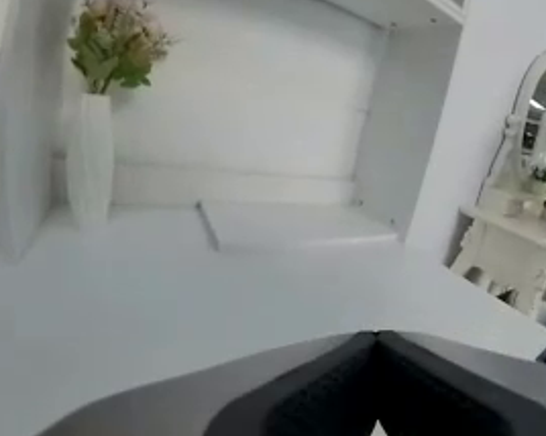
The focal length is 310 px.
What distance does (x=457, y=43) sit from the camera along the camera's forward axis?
1.577 feet

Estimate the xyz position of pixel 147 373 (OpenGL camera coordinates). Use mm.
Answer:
(-121, -143, -284)

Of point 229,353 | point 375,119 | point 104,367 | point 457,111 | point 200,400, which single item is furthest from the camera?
point 457,111

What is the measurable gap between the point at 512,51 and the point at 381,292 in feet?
3.789

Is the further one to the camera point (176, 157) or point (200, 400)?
point (176, 157)

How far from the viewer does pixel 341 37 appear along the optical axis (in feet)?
2.090

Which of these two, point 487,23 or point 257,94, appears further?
point 487,23

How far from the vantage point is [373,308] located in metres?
0.413

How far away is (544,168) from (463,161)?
1.994 feet

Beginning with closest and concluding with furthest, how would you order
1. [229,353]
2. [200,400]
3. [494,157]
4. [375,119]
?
[200,400] < [229,353] < [375,119] < [494,157]

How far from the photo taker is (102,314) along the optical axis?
0.344 meters

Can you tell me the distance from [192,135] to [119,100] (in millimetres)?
152

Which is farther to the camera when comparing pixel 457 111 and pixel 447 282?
pixel 457 111

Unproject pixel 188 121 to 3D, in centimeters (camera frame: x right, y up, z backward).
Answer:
(-17.1, 18.6, -60.9)

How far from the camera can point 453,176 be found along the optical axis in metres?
0.985

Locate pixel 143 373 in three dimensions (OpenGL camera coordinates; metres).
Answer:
(-0.125, -0.143, -0.282)

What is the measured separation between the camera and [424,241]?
41.54 inches

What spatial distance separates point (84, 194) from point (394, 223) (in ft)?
1.989

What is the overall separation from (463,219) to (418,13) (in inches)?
36.48

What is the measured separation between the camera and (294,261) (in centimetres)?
51.7

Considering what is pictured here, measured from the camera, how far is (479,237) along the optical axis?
1.018m

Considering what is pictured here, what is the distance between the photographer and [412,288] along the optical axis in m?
0.471

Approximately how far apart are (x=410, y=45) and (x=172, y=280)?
0.673 m
